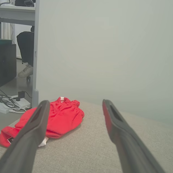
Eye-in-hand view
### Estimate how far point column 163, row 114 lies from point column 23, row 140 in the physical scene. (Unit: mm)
roughly 868 millimetres

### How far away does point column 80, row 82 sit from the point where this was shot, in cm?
roughly 87.1 centimetres

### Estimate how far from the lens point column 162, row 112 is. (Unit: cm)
roughly 78.7 centimetres

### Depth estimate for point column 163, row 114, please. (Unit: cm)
roughly 78.8 centimetres

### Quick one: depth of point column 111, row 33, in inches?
roughly 29.0 inches

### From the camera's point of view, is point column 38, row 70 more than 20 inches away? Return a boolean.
true

